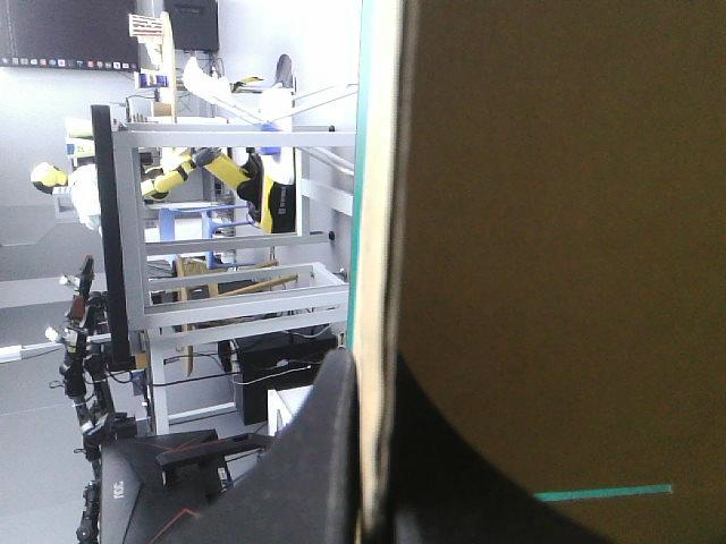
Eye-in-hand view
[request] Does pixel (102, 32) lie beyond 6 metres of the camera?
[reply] No
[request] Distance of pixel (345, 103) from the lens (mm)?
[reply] 2648 millimetres
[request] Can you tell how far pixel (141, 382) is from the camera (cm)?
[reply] 203.9 centimetres
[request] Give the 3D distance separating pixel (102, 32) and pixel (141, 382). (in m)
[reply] 3.459 metres
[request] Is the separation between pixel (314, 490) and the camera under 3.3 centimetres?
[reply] No
